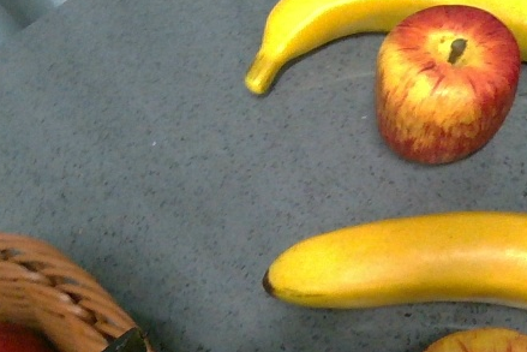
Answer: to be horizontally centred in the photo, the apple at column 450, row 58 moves left.
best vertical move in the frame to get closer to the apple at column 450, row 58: up
